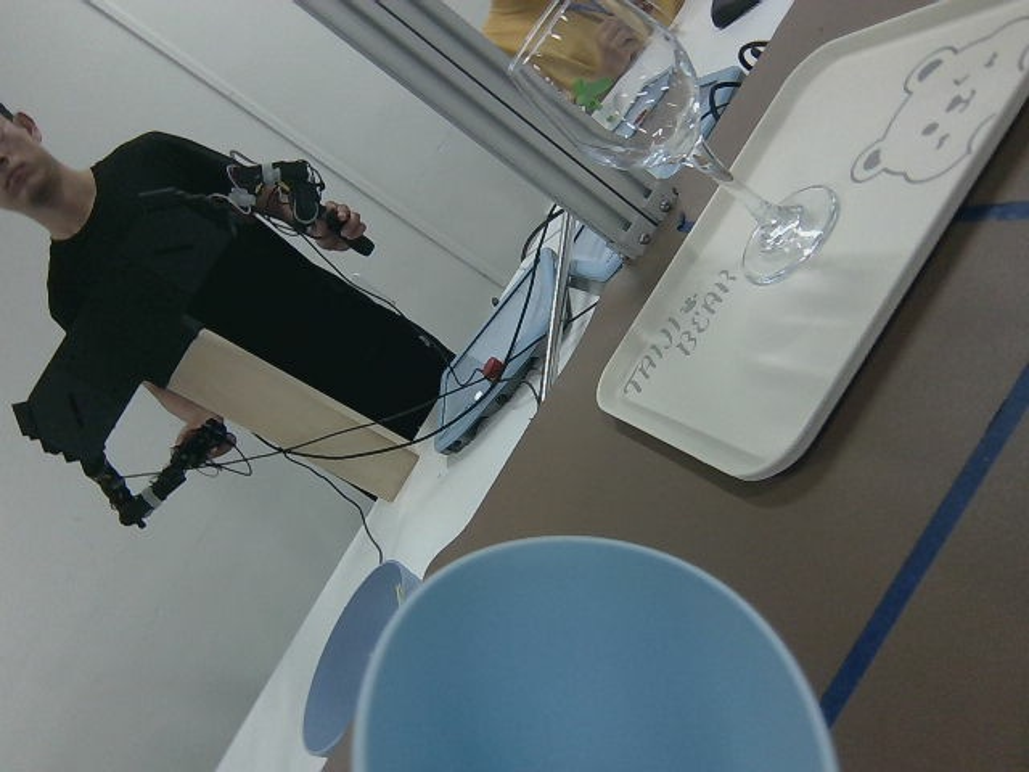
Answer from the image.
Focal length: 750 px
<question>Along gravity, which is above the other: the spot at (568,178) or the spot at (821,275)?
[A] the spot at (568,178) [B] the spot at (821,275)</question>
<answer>A</answer>
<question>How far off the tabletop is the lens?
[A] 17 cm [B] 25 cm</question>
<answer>B</answer>
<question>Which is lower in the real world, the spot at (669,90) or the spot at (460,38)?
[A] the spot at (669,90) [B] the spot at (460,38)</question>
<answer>A</answer>
